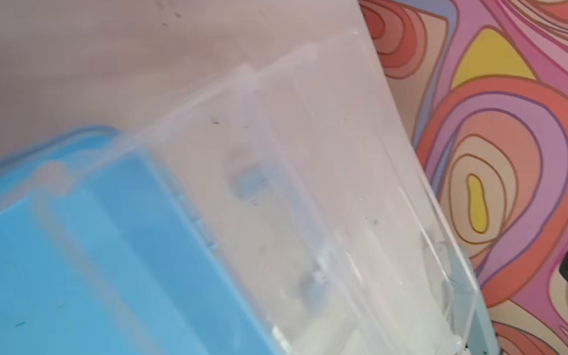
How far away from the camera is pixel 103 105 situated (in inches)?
10.75

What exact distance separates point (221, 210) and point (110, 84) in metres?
0.112

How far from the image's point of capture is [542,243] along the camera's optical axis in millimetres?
491

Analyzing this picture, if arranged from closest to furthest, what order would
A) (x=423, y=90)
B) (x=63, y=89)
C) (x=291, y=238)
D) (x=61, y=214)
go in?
(x=61, y=214) < (x=63, y=89) < (x=291, y=238) < (x=423, y=90)

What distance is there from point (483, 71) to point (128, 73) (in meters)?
0.452

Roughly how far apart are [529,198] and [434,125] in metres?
0.178

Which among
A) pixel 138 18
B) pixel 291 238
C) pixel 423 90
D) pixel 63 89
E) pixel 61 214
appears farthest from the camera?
pixel 423 90

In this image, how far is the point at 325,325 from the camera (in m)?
0.343

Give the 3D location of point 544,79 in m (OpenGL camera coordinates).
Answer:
(0.348, 0.124, -0.437)

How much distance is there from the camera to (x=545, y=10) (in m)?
0.418

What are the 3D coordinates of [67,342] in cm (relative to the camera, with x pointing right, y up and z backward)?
(-11.6, -8.6, -22.5)

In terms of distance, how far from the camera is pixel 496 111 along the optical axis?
490 mm

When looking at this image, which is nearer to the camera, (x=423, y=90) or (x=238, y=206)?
(x=238, y=206)

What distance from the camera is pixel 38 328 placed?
0.220 metres

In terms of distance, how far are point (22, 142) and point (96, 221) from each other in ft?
0.184

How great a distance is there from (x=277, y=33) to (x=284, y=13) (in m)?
0.031

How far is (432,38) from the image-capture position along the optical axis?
531 millimetres

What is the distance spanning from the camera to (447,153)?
0.562 metres

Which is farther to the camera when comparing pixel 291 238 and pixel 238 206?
pixel 291 238

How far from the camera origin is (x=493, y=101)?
48.9 cm

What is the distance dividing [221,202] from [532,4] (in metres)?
0.450

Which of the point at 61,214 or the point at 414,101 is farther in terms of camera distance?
the point at 414,101

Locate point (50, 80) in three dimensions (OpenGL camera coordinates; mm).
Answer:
(-140, 56, -258)
